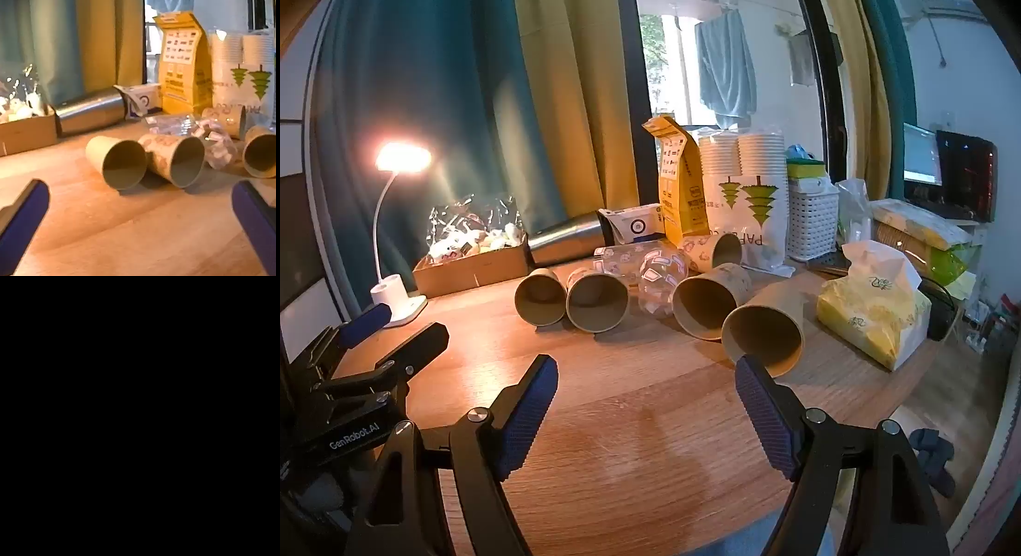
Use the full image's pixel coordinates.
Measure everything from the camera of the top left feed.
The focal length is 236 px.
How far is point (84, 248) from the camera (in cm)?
20.8
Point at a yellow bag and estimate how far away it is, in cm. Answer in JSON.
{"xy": [184, 63], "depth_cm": 52.9}
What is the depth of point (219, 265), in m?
0.179
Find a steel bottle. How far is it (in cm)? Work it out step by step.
Pixel: (90, 110)
Endpoints: (86, 96), (96, 129)
Apparent size = √((96 - 86)² + (129 - 96)²) = 34 px
Actual size ≈ 7.9 cm
Distance from the camera = focal length × actual size / apparent size = 236 × 7.9 / 34 = 54.8 cm
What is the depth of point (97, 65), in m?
0.540
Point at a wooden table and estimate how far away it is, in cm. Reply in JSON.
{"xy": [133, 254], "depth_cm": 20.2}
